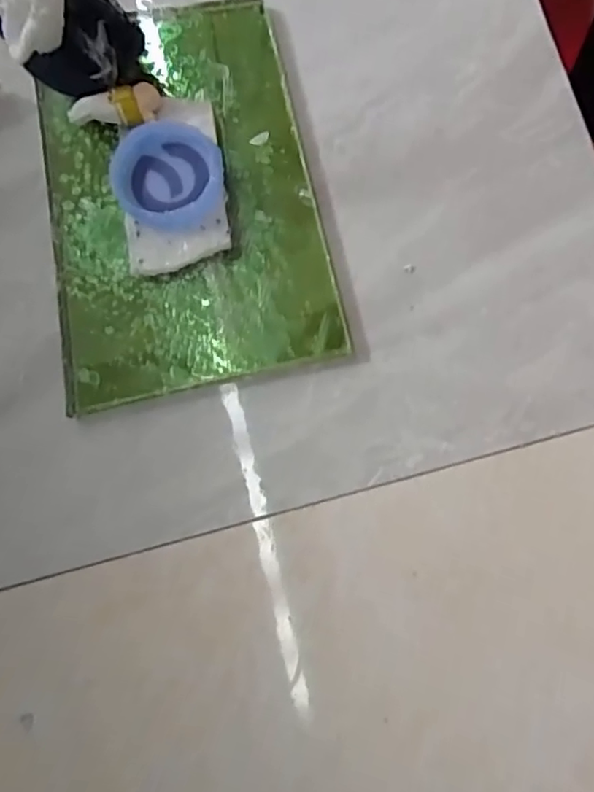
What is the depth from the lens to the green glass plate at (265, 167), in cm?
14.5
